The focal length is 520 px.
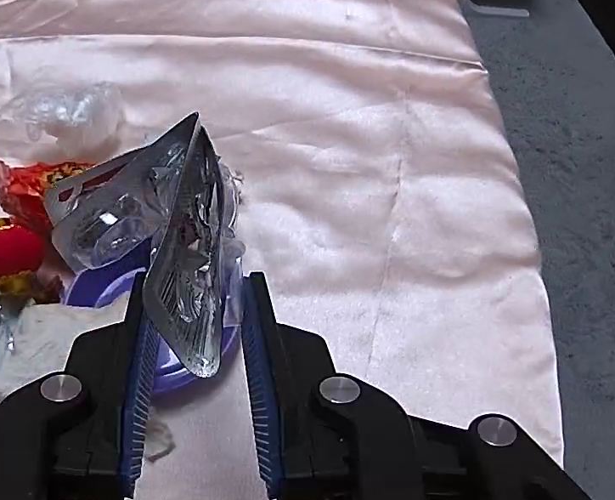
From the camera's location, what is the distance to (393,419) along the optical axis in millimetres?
79

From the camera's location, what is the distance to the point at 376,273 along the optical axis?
24.2cm

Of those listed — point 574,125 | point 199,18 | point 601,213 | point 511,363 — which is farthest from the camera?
point 574,125

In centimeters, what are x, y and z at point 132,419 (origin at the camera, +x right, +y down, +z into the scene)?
(-2.6, 2.7, 7.5)

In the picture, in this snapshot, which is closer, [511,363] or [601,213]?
[511,363]

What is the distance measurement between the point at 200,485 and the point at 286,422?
12.9 cm

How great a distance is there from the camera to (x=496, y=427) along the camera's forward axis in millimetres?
78

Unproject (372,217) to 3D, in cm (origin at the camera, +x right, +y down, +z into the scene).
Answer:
(3.2, -1.6, 26.0)

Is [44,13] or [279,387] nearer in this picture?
[279,387]

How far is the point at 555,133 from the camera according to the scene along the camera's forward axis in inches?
33.82

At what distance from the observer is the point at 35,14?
0.368m

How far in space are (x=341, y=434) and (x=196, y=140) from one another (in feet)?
0.283

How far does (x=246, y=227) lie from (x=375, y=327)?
0.080 meters

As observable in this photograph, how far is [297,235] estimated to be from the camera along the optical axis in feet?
0.829

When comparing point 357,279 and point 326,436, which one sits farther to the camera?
point 357,279

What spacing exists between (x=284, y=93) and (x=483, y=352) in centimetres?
18.9

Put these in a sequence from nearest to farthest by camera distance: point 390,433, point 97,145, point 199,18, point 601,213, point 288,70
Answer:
point 390,433 → point 97,145 → point 288,70 → point 199,18 → point 601,213

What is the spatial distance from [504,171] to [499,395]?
0.416 ft

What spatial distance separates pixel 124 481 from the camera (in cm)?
6.6

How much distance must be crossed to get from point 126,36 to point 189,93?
0.086m

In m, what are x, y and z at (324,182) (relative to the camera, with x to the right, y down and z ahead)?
(0.009, -0.035, 0.271)

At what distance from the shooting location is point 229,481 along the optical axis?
7.38 inches

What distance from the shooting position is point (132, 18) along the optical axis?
358 millimetres
